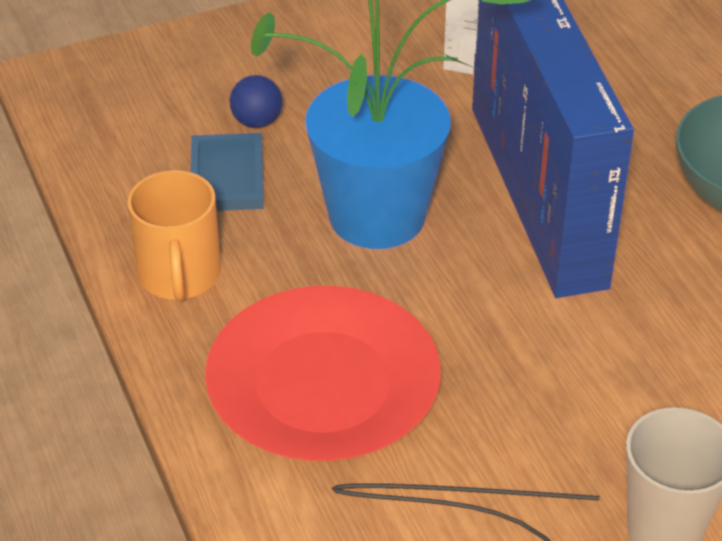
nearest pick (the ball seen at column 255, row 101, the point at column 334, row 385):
point at column 334, row 385
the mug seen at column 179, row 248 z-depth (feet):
5.0
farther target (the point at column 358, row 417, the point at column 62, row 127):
point at column 62, row 127
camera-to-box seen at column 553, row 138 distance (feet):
4.9
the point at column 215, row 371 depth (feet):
4.9
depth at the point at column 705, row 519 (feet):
4.3
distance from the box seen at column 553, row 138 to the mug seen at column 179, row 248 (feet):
1.2
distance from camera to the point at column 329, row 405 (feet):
4.8
